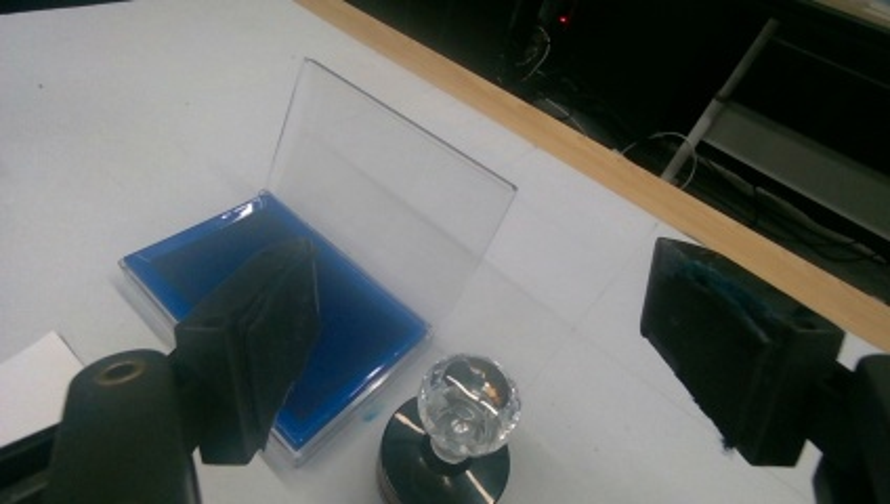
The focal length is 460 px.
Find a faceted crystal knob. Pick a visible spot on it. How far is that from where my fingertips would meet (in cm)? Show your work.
Where the fingertips would meet: pixel (479, 287), depth ≈ 11.2 cm
Faceted crystal knob: pixel (469, 397), depth ≈ 14.5 cm
Ahead = object depth - fingertip depth = 14.5 - 11.2 = 3.3 cm
Right of the fingertips ≈ -0.1 cm
Down from the fingertips ≈ 3.8 cm
Distance = sqrt(ahead^2 + right^2 + down^2) = sqrt(3.3^2 + (-0.1)^2 + 3.8^2) = 5.0 cm
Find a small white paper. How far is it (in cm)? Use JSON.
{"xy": [38, 372], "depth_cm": 19.3}
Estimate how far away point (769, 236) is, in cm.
149.4
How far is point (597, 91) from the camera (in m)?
1.749
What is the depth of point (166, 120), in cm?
32.6
